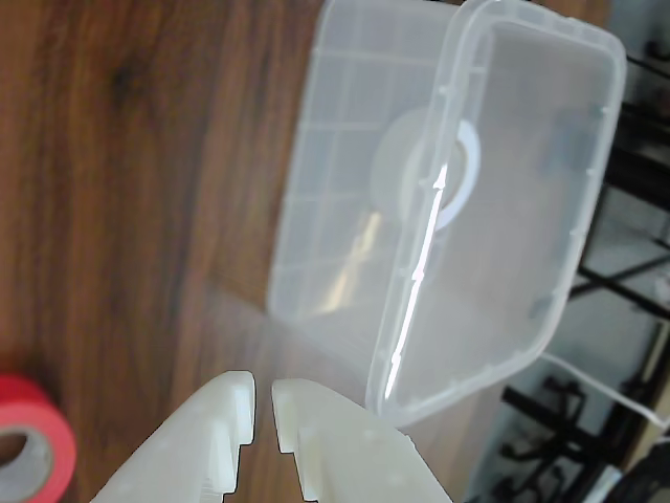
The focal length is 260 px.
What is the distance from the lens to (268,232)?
0.664 feet

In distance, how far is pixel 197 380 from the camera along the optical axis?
19.8cm

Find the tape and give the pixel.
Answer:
(465, 174)

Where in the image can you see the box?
(543, 253)
